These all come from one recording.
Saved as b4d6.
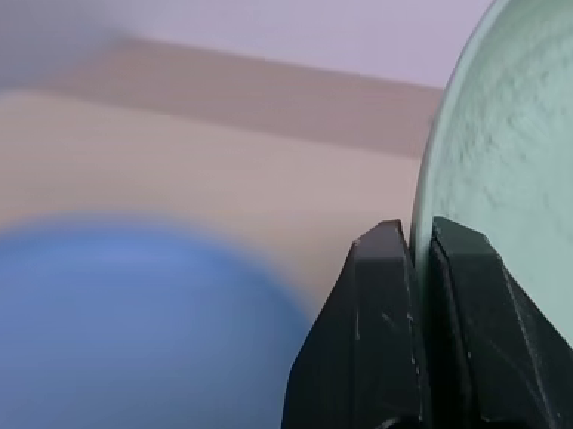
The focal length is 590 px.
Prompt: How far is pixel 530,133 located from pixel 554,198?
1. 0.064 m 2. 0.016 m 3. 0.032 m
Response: 2

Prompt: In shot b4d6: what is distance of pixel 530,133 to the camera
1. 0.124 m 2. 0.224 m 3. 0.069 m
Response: 1

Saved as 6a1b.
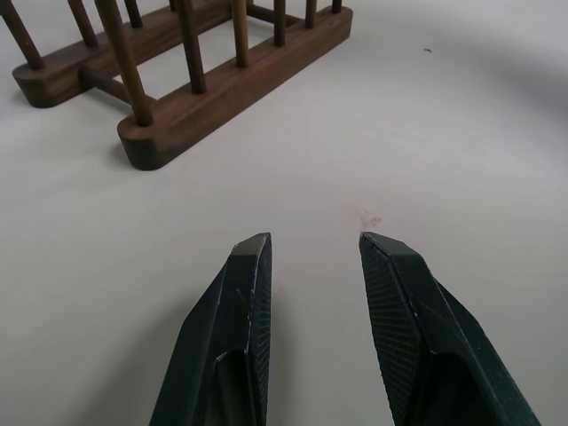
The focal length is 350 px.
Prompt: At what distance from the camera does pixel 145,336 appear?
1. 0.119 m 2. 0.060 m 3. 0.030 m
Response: 1

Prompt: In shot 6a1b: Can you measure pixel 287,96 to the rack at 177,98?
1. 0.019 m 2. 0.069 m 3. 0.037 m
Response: 2

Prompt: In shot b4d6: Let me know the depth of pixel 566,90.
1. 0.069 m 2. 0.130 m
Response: 2

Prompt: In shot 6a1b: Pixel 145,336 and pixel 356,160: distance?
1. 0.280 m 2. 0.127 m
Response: 2

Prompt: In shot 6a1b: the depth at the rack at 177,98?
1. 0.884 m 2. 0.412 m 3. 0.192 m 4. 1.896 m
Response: 3

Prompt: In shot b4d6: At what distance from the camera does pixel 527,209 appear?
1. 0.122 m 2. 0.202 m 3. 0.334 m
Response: 1

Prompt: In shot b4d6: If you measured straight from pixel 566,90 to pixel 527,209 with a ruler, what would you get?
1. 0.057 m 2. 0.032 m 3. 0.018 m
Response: 2

